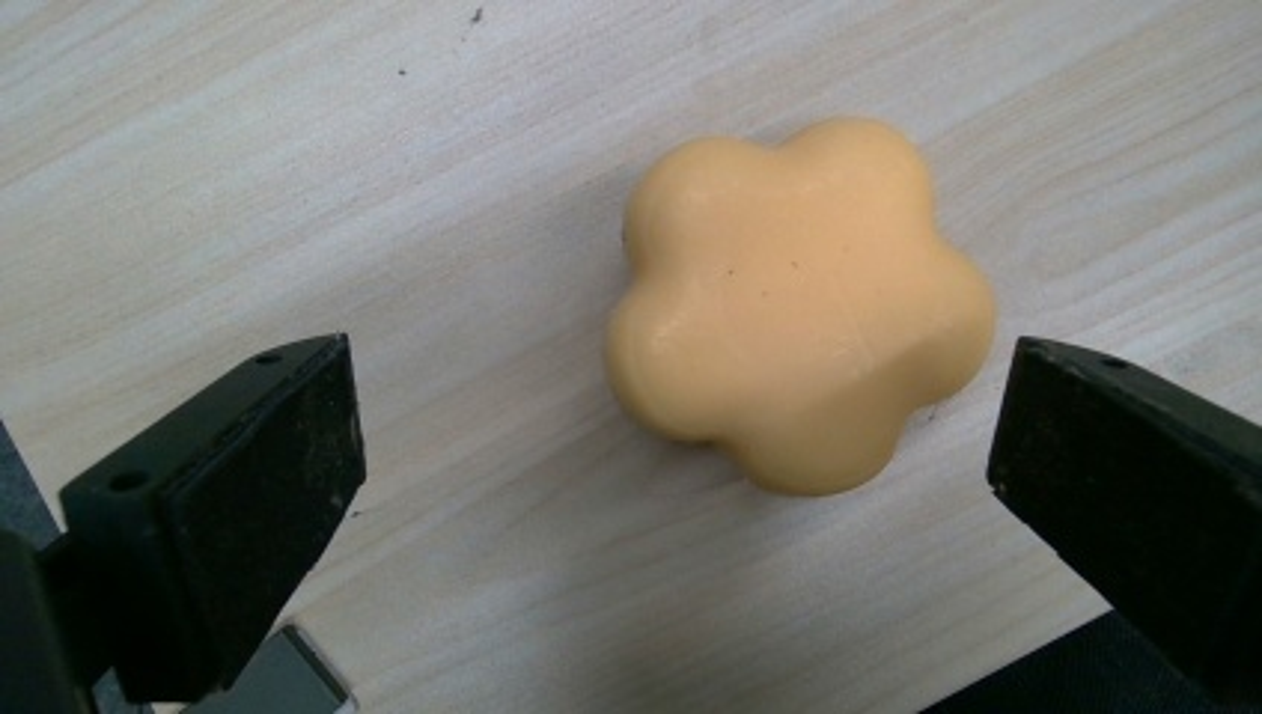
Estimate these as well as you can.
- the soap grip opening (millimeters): 60
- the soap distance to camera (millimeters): 98
